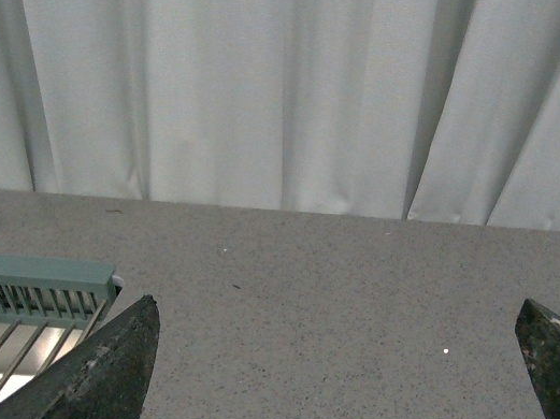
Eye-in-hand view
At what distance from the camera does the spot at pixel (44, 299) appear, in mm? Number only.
501
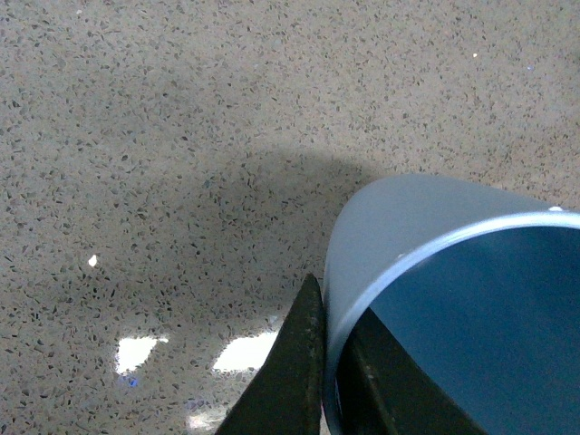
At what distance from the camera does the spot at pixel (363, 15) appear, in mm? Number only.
213
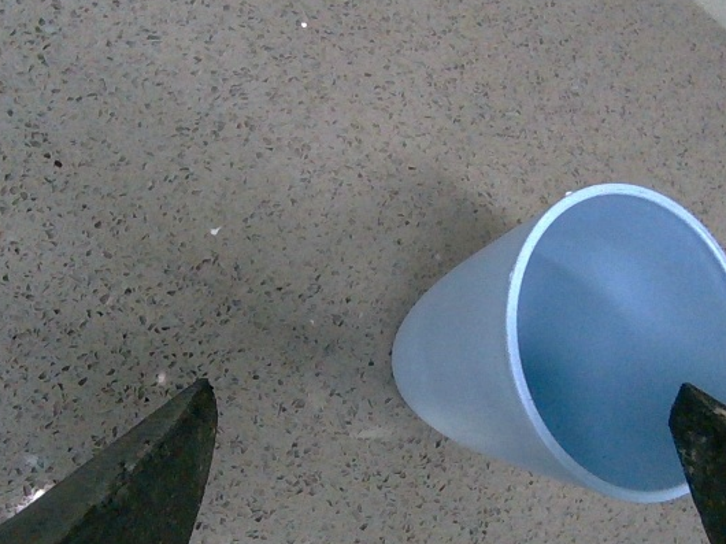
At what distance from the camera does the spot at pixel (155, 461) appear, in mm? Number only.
78
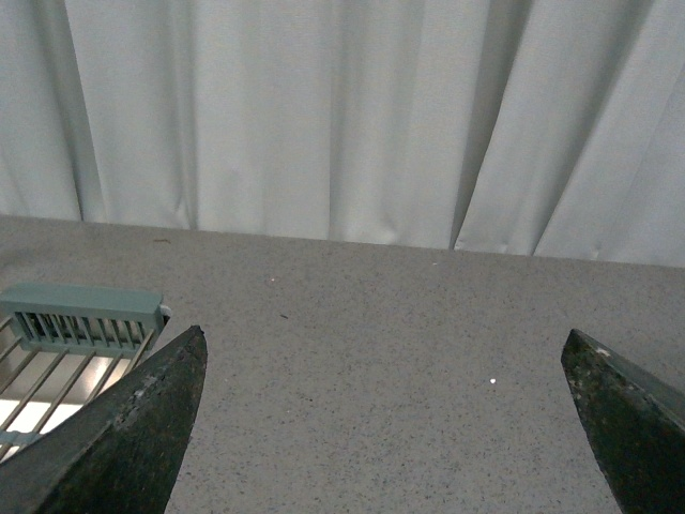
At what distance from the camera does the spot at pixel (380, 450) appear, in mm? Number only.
380
